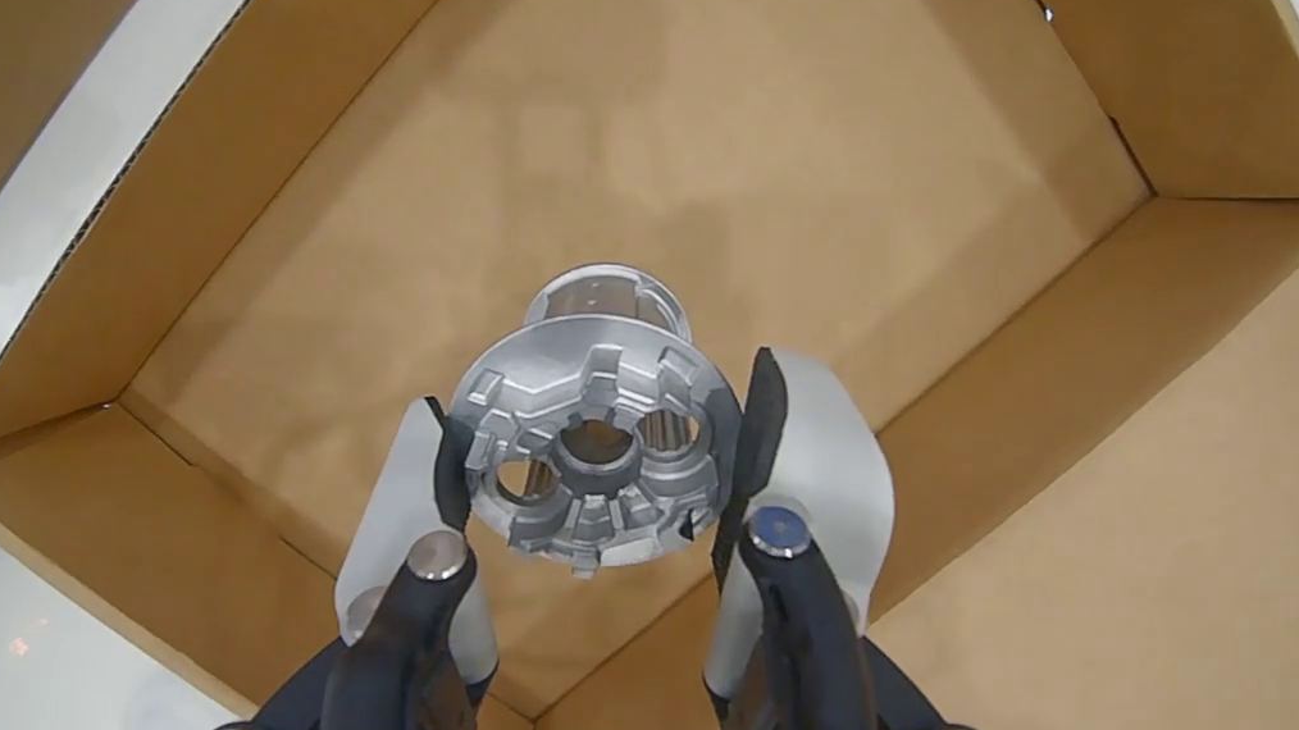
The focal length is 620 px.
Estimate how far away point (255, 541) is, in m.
0.217
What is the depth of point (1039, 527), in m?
0.163
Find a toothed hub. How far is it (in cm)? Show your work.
Pixel: (601, 454)
Edge pixels: (525, 323), (665, 552)
Size in pixels = sqrt((665 - 525)**2 + (552 - 323)**2) = 268 px
Real size ~ 5.1 cm
Depth = focal length * real size / size in pixels = 620 * 5.1 / 268 = 11.8 cm
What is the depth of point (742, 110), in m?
0.193
